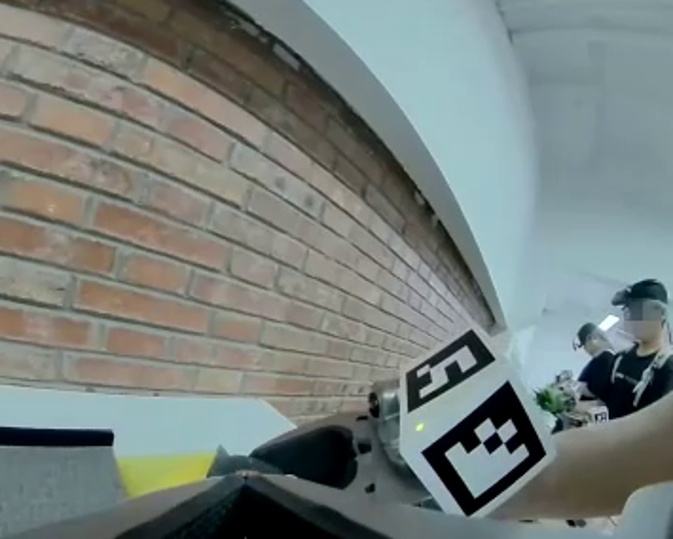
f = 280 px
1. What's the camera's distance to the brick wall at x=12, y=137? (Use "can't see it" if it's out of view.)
roughly 20.6 centimetres
